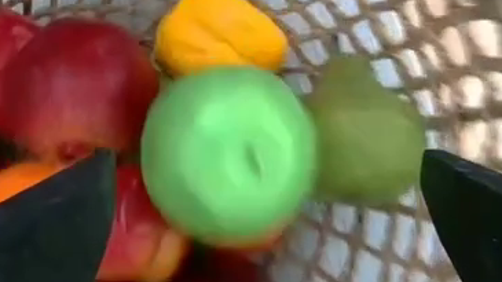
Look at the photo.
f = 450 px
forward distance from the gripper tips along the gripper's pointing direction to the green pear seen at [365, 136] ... 3.5 inches
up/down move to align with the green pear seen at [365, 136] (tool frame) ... 1.5 inches down
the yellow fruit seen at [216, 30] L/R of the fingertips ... Left
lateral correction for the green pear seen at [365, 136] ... 1.9 inches to the right
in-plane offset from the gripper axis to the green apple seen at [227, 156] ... 0.5 inches to the left and 1.3 inches down
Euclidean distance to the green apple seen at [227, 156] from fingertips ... 2.8 inches
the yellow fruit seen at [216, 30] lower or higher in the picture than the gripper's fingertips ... Higher
